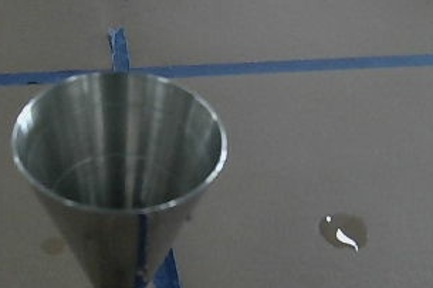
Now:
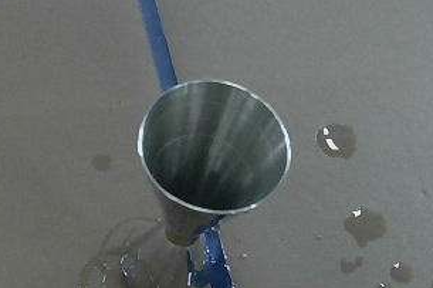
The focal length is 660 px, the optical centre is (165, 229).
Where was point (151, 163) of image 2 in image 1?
[52, 173]
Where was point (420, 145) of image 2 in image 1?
out of view
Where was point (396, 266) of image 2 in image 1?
out of view
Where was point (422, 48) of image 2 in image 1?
out of view
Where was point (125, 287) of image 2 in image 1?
out of view
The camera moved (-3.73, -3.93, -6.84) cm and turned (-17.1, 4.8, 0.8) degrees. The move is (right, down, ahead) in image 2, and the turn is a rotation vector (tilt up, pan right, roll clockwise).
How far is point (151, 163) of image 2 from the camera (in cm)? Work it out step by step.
In image 1: (52, 173)
Lens distortion: small
Corrected for the turn = (52, 173) rotated by (17.1, -4.8, -0.8) degrees = (-19, -38)
Shift in y = -38 - 163 = -201 px
Pixels from centre = -38 - 229 = -267 px
Depth = (focal length * move down - pixels from centre * move ahead) / shift = (660 * (-3.93) - (-267) * (-6.84)) / (-201) = (-2593.8 - 1826.28) / (-201) = -4420.08 / (-201) = 22.0 cm
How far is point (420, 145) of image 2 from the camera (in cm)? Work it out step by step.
In image 1: out of view, so can't triangulate
Depth by eye ≈ 35.6 cm
